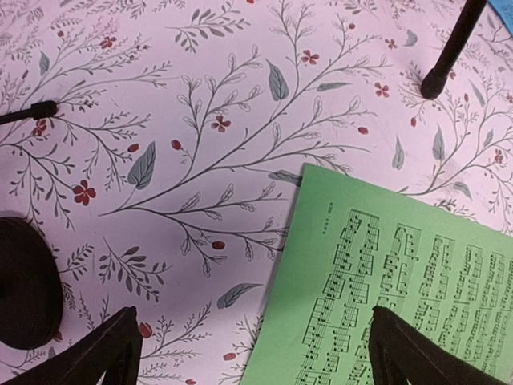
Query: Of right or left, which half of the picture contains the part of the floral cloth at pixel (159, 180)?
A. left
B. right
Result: A
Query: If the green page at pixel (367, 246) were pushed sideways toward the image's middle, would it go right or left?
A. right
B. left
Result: B
